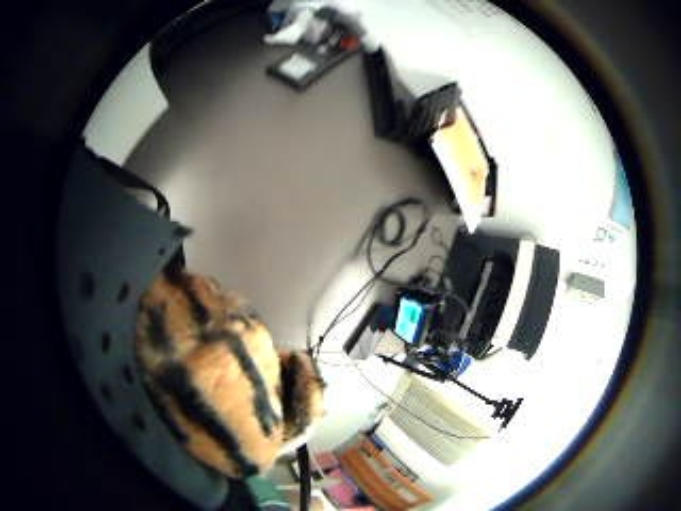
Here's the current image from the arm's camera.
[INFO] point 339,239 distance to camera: 29.5 centimetres
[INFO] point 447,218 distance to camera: 46.9 centimetres
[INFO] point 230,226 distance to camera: 20.6 centimetres
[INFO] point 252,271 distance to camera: 23.0 centimetres
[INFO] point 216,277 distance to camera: 20.3 centimetres
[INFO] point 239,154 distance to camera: 19.3 centimetres
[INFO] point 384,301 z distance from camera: 37.7 centimetres
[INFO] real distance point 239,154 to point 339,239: 22.1 centimetres
